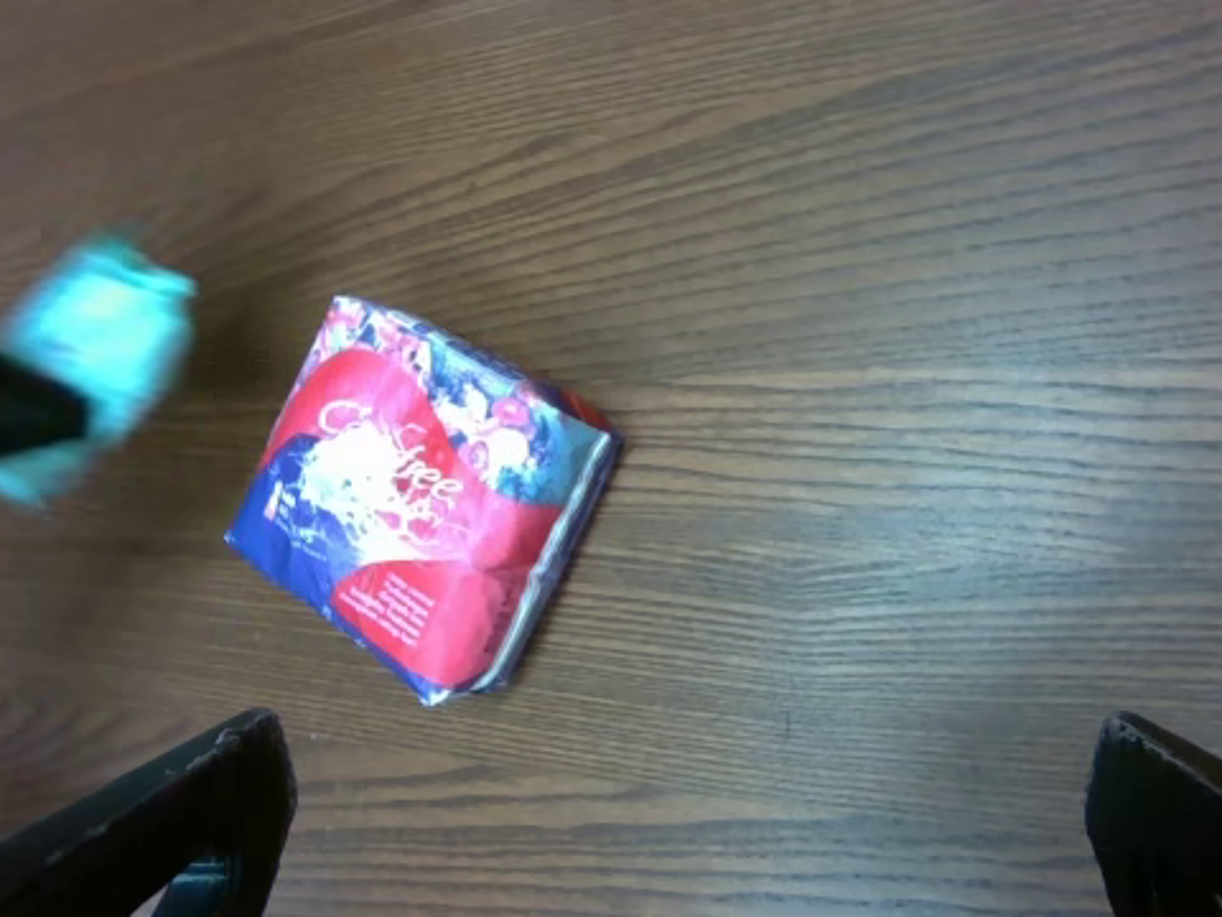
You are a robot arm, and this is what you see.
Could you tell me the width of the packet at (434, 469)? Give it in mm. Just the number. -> 135
